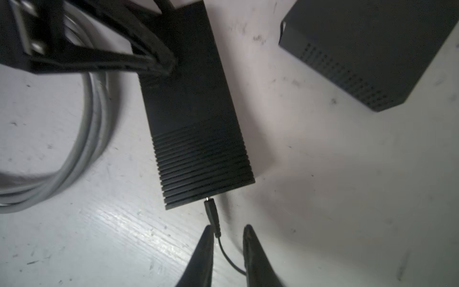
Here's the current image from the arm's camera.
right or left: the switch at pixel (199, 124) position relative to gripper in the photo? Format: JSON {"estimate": "left"}
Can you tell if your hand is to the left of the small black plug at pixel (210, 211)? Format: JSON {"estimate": false}
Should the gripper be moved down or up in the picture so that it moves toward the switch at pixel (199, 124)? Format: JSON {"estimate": "up"}
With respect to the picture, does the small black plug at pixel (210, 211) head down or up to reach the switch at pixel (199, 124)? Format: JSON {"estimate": "up"}
